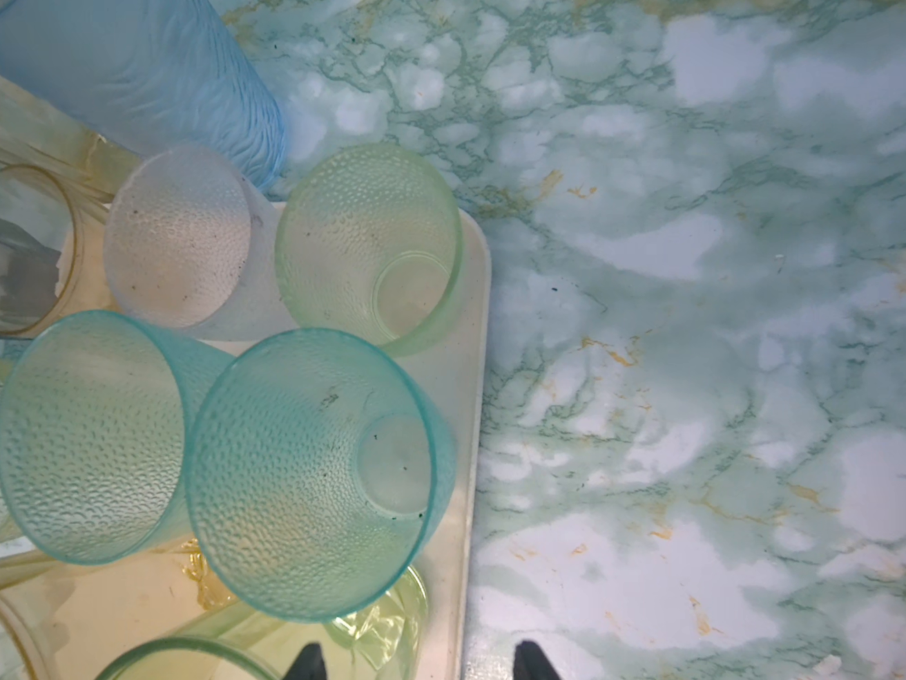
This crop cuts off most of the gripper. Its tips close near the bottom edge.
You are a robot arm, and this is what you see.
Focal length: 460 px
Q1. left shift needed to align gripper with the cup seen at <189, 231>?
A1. Yep

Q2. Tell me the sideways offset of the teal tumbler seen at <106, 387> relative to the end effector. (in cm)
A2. Left by 10.2 cm

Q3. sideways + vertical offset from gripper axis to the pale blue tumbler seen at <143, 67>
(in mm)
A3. Left by 101 mm, up by 114 mm

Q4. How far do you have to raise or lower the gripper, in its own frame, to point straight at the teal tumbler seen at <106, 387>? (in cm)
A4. Up by 2.2 cm

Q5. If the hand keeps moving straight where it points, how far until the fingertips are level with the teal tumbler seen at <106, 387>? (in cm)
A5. About 8.0 cm

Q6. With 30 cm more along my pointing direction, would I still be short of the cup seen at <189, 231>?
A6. Nope

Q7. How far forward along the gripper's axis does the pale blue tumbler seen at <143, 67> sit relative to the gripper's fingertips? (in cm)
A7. About 14.8 cm

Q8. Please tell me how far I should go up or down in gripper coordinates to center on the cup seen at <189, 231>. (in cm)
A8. Up by 6.0 cm

